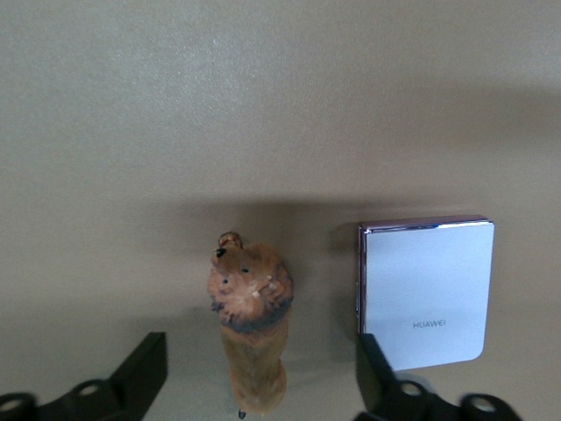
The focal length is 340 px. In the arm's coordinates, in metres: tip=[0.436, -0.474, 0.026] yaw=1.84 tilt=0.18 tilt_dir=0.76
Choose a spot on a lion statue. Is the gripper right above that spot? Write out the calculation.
Lion statue: at (249, 332)
Spot straight below the gripper: (261, 342)
Gap right in the image ≈ -0.005 m
Gap up in the image ≈ 0.011 m
Image right, in the arm's axes = (cos(yaw), sin(yaw)) = (cos(1.84), sin(1.84)) = (-0.266, 0.964)
Image up, in the arm's axes = (-sin(yaw), cos(yaw)) = (-0.964, -0.266)
Move = gap right · image right + gap up · image up = -0.005 · (-0.266, 0.964) + 0.011 · (-0.964, -0.266) = (-0.009, -0.008) m
Target = tip + move = (0.436, -0.474) + (-0.009, -0.008) = (0.427, -0.482) m
Length of the move = √((-0.009)² + (-0.008)²) = 0.012 m
Lined up (within 0.02 m)? 0.012 < 0.02, so yes
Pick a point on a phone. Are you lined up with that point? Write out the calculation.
Phone: at (426, 293)
Spot straight below the gripper: (261, 342)
Gap right in the image ≈ 0.094 m
Gap up in the image ≈ 0.008 m
Image right, in the arm's axes = (cos(yaw), sin(yaw)) = (cos(1.84), sin(1.84)) = (-0.266, 0.964)
Image up, in the arm's axes = (-sin(yaw), cos(yaw)) = (-0.964, -0.266)
Move = gap right · image right + gap up · image up = 0.094 · (-0.266, 0.964) + 0.008 · (-0.964, -0.266) = (-0.033, 0.088) m
Target = tip + move = (0.436, -0.474) + (-0.033, 0.088) = (0.403, -0.386) m
Length of the move = √((-0.033)² + 0.088²) = 0.094 m
Lined up (within 0.02 m)? 0.094 ≥ 0.02, so no
